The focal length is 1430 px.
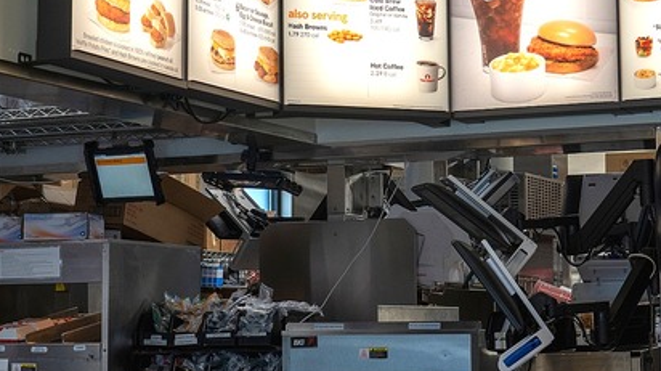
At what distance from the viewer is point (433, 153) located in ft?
20.8

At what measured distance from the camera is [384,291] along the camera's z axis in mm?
6742

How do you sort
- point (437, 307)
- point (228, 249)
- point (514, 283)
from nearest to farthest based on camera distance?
point (514, 283), point (437, 307), point (228, 249)

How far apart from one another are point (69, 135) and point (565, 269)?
315 cm

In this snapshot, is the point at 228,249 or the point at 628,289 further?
the point at 228,249

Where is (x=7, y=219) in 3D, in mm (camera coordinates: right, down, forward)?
(-1410, 147, 6167)

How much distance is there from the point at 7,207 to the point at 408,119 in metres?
2.23

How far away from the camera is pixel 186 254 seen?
6.36 metres

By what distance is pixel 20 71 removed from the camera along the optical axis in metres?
4.62

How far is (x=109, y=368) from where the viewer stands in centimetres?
566

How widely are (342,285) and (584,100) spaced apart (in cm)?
174

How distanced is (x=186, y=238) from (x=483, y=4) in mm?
2432

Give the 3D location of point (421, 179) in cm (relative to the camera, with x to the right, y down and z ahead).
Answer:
(45, -3, 709)

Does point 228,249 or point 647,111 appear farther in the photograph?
point 228,249

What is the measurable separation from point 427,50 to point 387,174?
1.50 m

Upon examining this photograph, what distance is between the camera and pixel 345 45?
18.8 feet

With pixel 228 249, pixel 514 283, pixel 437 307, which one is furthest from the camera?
pixel 228 249

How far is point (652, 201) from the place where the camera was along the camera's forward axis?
17.1 feet

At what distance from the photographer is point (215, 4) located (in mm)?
5337

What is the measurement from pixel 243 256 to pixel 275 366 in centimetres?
164

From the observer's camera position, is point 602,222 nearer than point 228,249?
Yes

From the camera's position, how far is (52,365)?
18.6 feet

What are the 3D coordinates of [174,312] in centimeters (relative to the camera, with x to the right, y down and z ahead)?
(-65, 53, 589)
